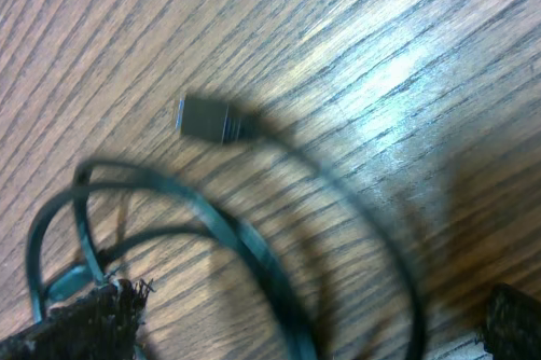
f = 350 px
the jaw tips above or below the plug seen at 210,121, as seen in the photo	below
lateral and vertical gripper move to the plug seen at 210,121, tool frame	4cm to the left, 4cm up
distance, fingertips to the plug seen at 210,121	7cm
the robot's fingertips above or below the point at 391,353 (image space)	above
